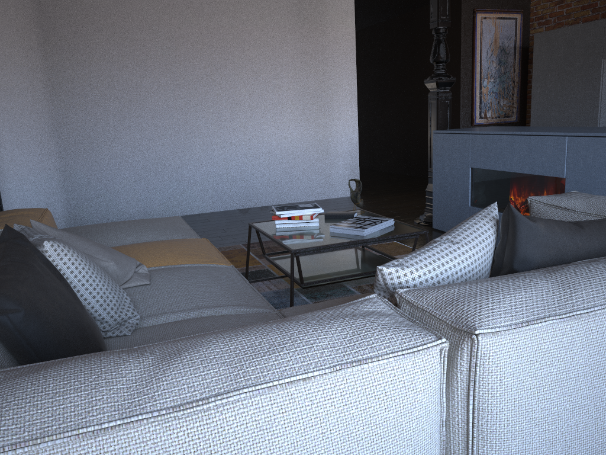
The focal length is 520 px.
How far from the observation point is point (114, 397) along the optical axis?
75cm

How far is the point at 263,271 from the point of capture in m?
3.55

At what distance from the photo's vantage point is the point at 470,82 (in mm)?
6893

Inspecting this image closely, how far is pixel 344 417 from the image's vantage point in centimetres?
82

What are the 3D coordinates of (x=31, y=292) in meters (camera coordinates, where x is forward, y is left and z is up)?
(1.20, 0.62, -0.14)

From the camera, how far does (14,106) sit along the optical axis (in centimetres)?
508

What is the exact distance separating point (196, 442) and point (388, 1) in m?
7.11

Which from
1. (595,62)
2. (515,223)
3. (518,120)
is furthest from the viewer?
(518,120)

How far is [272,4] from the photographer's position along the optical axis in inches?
228

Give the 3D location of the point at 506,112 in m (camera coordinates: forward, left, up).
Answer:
(7.12, -2.76, 1.61)

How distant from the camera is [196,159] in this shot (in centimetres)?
580

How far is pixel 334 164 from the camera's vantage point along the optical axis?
641 centimetres

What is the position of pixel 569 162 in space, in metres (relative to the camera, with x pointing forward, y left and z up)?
(3.12, -1.59, 0.41)

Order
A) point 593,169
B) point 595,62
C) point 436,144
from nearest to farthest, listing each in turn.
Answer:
point 593,169 < point 436,144 < point 595,62

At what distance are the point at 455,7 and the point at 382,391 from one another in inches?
273

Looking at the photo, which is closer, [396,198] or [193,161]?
[193,161]

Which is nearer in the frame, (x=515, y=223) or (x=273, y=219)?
(x=515, y=223)

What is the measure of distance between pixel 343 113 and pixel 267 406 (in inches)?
229

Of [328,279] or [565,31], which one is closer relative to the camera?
[328,279]

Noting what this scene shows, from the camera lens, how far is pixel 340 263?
297cm

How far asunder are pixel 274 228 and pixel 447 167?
1.89 meters

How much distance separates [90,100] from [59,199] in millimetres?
1056

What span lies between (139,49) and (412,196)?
11.3ft
